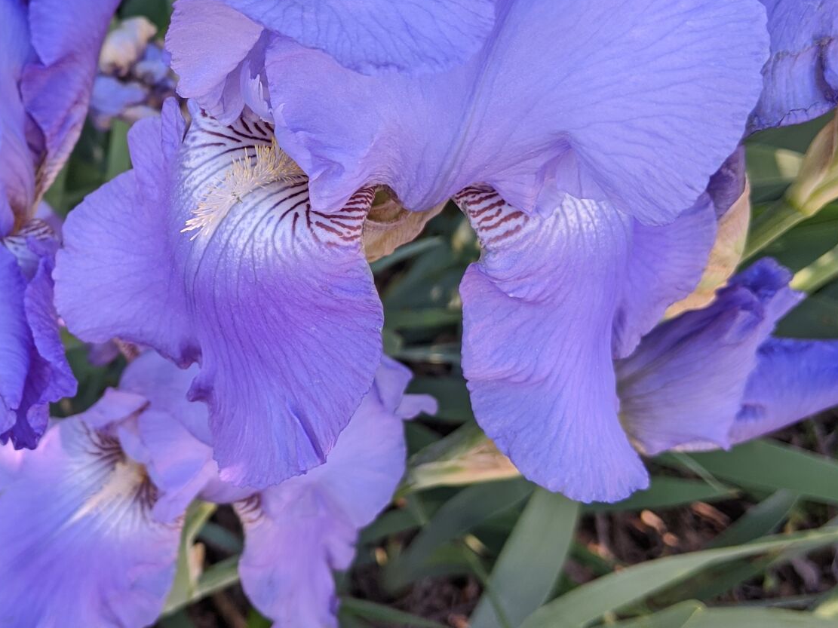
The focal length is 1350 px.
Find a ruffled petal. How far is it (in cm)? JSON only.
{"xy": [618, 51], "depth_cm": 22.1}
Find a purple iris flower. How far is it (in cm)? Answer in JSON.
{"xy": [430, 102], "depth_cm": 23.2}
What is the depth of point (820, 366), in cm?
31.3
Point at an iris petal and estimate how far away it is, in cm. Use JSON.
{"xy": [232, 287], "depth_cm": 24.2}
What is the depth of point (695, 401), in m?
0.292
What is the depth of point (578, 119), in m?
0.226
